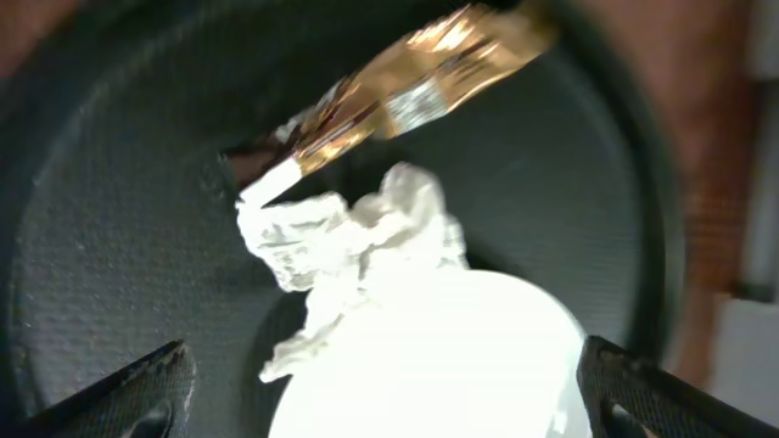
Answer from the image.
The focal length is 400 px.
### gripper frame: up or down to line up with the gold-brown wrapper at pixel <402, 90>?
Up.

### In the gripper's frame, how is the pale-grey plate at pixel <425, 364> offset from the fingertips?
1.9 centimetres right / 9.0 centimetres down / 8.5 centimetres forward.

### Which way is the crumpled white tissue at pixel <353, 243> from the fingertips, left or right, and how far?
1.7 centimetres left.

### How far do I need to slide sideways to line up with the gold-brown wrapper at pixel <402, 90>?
0.6 centimetres right.

